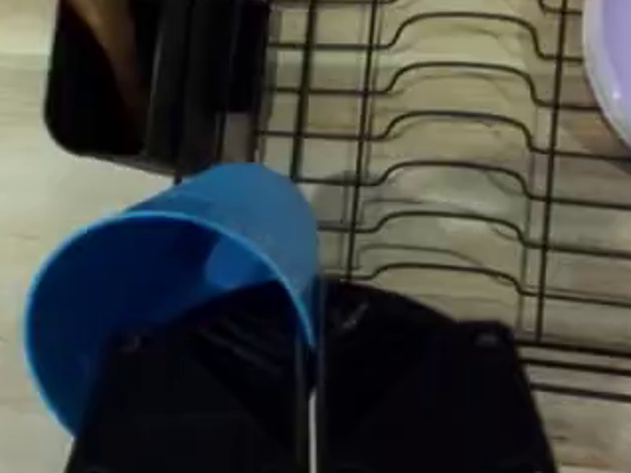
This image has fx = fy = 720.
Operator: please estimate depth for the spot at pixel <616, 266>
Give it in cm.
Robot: 42.1
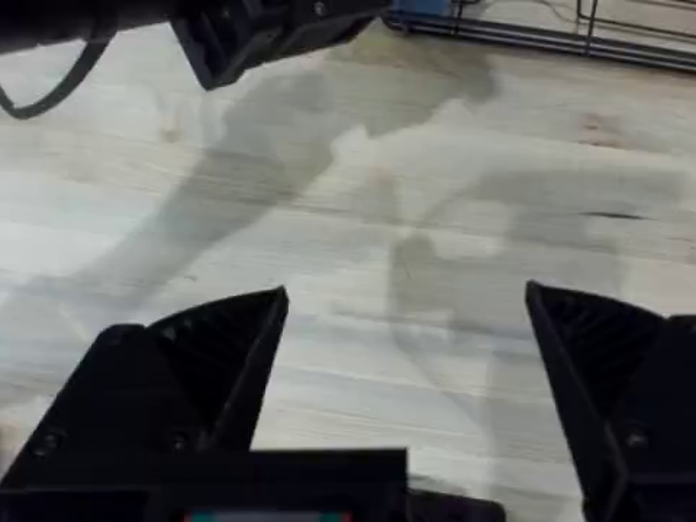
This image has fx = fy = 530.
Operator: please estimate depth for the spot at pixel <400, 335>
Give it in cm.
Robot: 48.6
